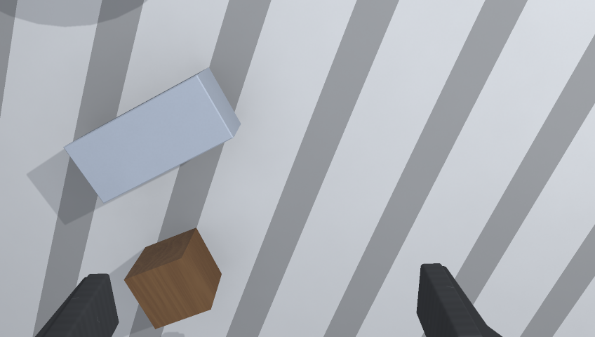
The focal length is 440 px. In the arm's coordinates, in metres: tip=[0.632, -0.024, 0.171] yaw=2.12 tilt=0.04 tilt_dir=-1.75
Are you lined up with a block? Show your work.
Block: at (175, 279)
Spot straight below the gripper: (280, 183)
Gap right in the image ~ -0.055 m
Gap up in the image ~ -0.039 m
Image right, in the arm's axes = (cos(yaw), sin(yaw)) = (cos(2.12), sin(2.12)) = (-0.522, 0.853)
Image up, in the arm's axes = (-sin(yaw), cos(yaw)) = (-0.853, -0.522)
Move = gap right * image right + gap up * image up = -0.055 * (-0.522, 0.853) + (-0.039) * (-0.853, -0.522) = (0.062, -0.027) m
New position = tip + move = (0.632, -0.024) + (0.062, -0.027) = (0.694, -0.051) m
Length of the move = sqrt(0.062**2 + (-0.027)**2) = 0.068 m
Lined up (within 0.02 m)? 0.068 >= 0.02, so no
